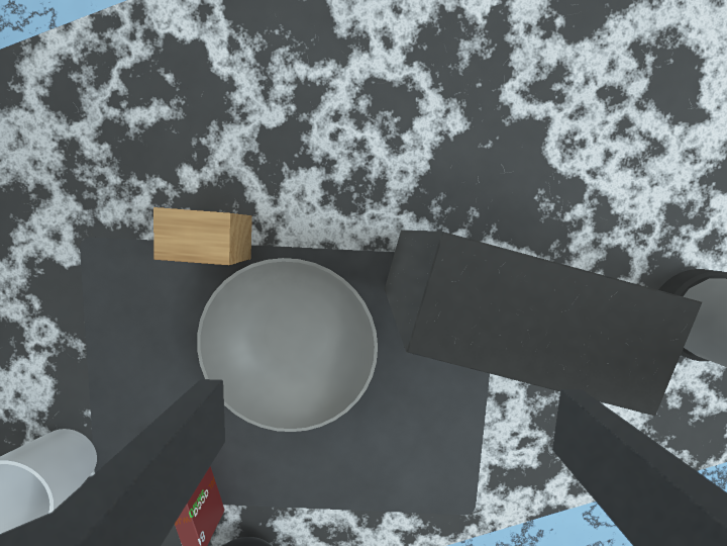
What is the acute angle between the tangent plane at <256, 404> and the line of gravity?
34°

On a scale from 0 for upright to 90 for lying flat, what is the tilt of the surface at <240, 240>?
0°

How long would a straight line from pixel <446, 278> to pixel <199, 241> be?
0.211 metres

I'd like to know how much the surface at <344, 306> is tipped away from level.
39°

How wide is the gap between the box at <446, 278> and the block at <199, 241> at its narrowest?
0.137 metres

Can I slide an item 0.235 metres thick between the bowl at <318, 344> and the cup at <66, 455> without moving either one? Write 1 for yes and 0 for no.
0

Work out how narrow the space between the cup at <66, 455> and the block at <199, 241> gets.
0.222 metres

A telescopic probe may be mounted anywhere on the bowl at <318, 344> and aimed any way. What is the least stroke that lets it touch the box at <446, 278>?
0.020 metres

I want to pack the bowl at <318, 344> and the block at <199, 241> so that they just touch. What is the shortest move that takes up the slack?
0.007 metres

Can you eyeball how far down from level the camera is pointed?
82°

